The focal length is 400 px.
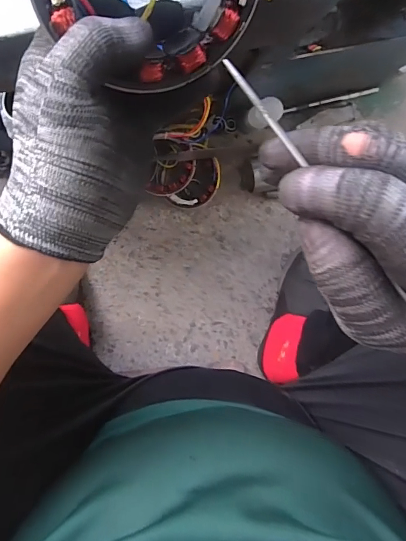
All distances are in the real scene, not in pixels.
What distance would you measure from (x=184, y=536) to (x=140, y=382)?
188mm

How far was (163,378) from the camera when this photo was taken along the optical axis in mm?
458

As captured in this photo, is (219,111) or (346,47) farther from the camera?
(219,111)

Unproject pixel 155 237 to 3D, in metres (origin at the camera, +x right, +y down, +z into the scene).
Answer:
(-0.101, -0.073, 0.789)

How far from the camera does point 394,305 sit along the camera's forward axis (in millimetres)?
192

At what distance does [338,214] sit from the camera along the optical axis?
0.556ft

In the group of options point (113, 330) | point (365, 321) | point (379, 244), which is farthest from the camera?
point (113, 330)

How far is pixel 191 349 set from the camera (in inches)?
32.59

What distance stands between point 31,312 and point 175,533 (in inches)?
6.65

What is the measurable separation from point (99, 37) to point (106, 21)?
1.2 centimetres

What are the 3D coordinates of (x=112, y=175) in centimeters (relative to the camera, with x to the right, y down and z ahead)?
(-4.9, -5.2, 20.2)

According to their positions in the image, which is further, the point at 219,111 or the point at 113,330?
the point at 113,330

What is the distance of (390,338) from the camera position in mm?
200

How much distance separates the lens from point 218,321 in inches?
32.67

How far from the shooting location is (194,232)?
79.4 centimetres

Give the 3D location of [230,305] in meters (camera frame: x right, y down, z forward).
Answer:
(0.046, 0.057, 0.817)

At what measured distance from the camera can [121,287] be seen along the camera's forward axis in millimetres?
798

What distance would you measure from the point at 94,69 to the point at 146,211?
2.022 ft

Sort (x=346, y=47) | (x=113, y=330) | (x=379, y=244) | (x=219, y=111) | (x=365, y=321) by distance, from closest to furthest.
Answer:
1. (x=379, y=244)
2. (x=365, y=321)
3. (x=346, y=47)
4. (x=219, y=111)
5. (x=113, y=330)

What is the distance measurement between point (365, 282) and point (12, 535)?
1.191 feet

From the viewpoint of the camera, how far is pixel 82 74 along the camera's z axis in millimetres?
166

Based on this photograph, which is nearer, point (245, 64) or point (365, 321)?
point (365, 321)

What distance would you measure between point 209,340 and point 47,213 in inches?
26.32
